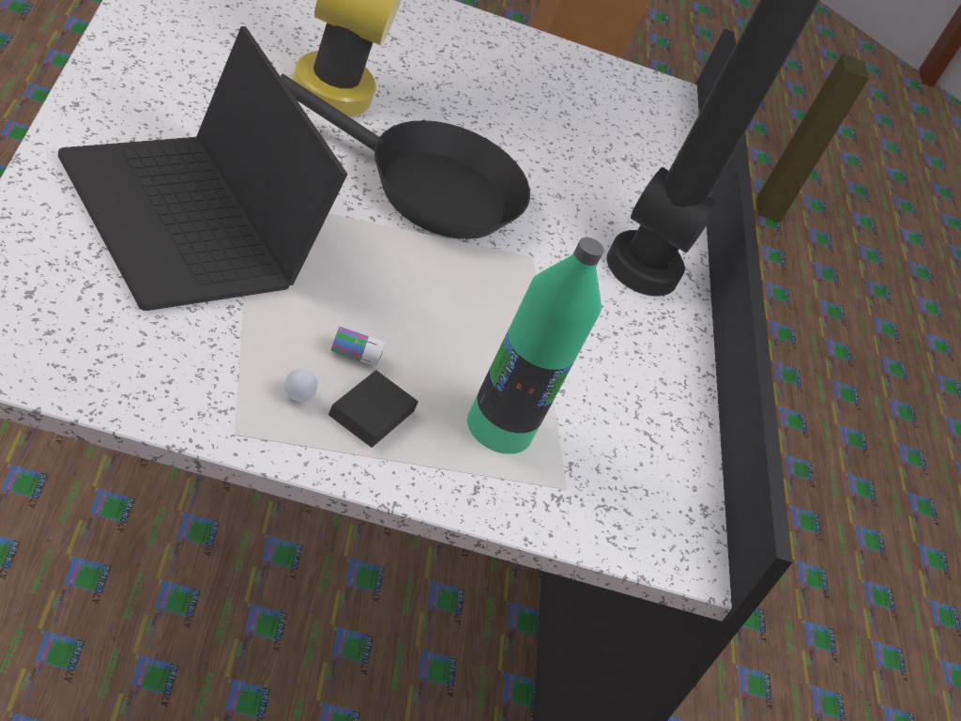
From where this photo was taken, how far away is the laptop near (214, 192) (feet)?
The camera is 6.2 feet from the laptop near (214, 192).
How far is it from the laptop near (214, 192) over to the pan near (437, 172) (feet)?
Around 1.2 feet, point to point.
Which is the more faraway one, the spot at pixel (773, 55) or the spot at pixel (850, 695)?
The spot at pixel (850, 695) is deeper.
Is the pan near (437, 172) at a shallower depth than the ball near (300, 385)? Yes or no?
No.
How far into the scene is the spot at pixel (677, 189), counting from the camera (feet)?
Somewhere near 6.5 feet.
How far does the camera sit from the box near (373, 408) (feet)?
Depth: 5.6 feet.
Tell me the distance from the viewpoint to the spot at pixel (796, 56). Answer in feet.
About 14.7 feet from the camera.
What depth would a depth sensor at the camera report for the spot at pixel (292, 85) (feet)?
I'd estimate 6.7 feet.
